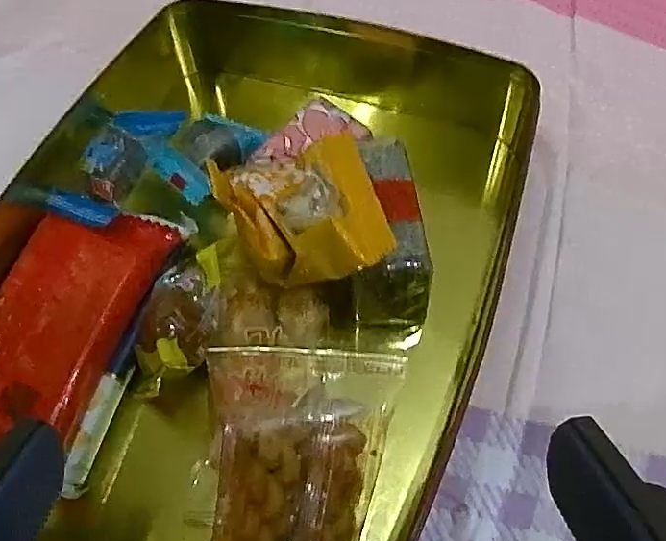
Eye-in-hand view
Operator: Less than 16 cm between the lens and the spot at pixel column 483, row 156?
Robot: Nope
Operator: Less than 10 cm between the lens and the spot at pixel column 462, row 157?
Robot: Nope
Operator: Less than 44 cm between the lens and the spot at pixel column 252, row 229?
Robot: Yep
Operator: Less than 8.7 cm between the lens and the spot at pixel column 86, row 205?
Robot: Nope
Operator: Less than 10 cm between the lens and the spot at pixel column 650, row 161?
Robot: Nope
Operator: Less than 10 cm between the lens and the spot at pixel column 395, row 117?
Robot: Nope
